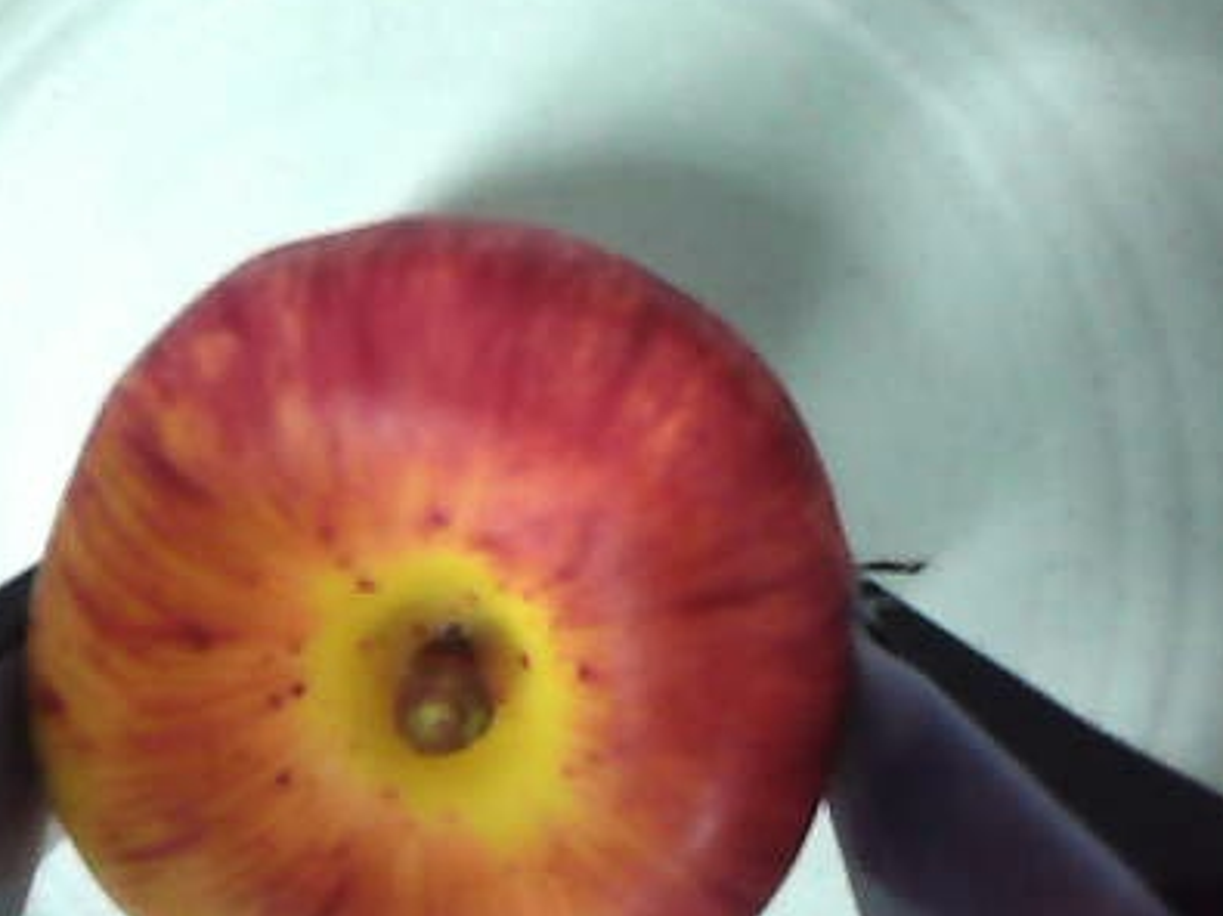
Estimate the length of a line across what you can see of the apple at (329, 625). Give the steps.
Real size ≈ 6.2 cm
Edge pixels: (27, 640), (850, 600)
Apparent size = √((850 - 27)² + (640 - 600)²) = 824 px
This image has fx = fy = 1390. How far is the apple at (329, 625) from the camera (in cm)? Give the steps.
Depth = focal length · real size / apparent size = 1390 · 6.2 / 824 = 10.5 cm
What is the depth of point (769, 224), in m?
0.162
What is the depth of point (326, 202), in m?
0.169
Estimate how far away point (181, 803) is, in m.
0.099
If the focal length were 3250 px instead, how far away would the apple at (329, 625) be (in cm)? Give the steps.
Depth = focal length · real size / apparent size = 3250 · 6.2 / 824 = 24.5 cm
